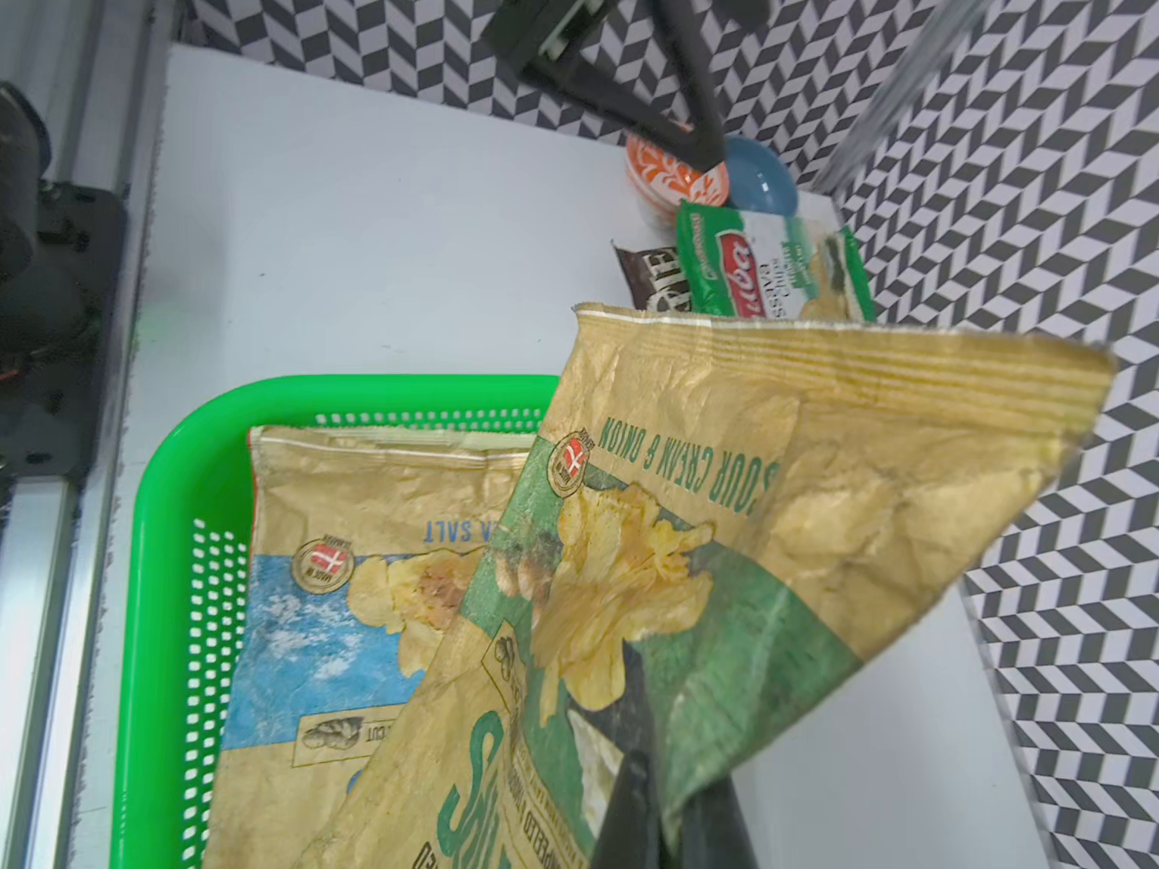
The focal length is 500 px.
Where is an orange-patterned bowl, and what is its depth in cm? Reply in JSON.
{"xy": [666, 184], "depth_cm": 56.3}
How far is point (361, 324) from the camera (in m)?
0.418
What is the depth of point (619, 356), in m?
0.170
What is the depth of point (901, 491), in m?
0.069
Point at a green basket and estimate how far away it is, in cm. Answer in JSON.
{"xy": [197, 497], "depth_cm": 26.2}
